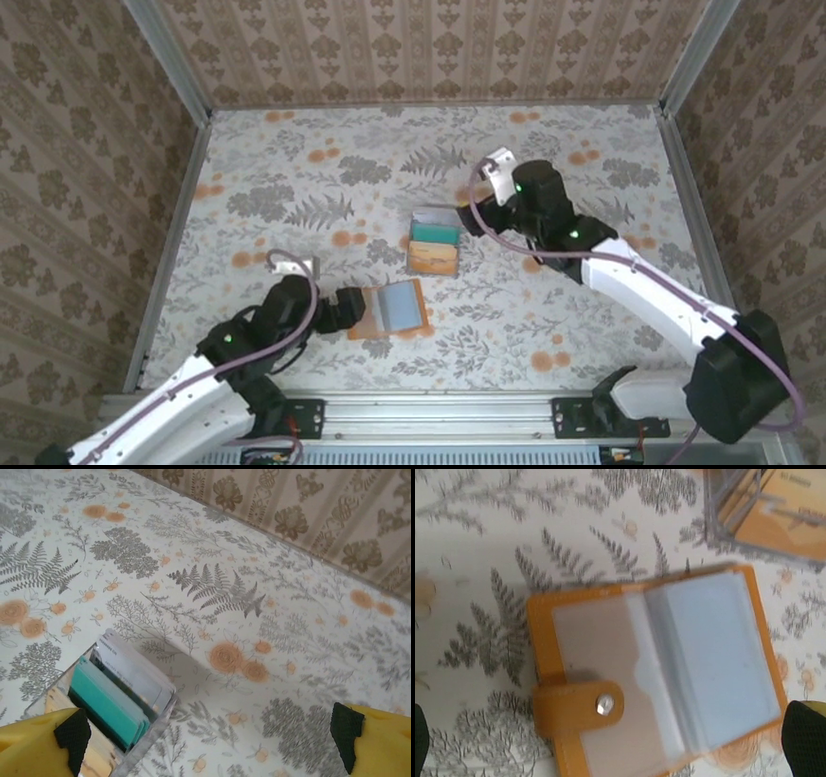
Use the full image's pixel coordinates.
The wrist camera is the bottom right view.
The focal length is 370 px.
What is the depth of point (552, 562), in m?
0.21
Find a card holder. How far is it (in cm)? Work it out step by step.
Pixel: (656, 679)
Edges: (629, 584), (675, 769)
Size in pixels = √((675 - 629)² + (769 - 584)²) = 191 px
Actual size ≈ 10.2 cm
Distance from the camera = focal length · actual size / size in pixels = 370 · 10.2 / 191 = 19.8 cm
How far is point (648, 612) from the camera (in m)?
0.21
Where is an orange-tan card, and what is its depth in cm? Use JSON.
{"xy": [808, 500], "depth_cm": 23.9}
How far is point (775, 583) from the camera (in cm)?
26.5
